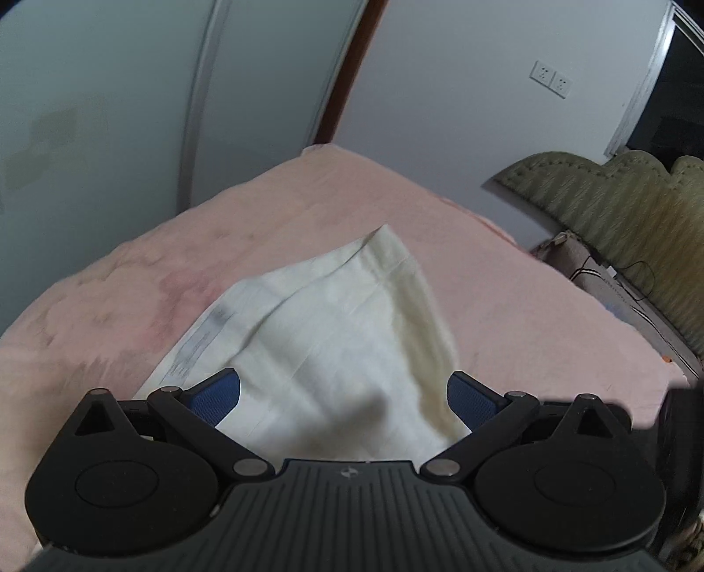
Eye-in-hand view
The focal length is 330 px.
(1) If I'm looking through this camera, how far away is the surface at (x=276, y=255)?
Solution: It's 12.4 in away.
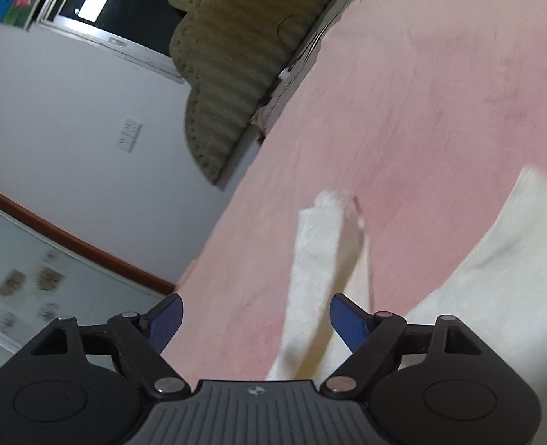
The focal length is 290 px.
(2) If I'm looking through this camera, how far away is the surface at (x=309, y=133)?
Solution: It's 19.6 in away.
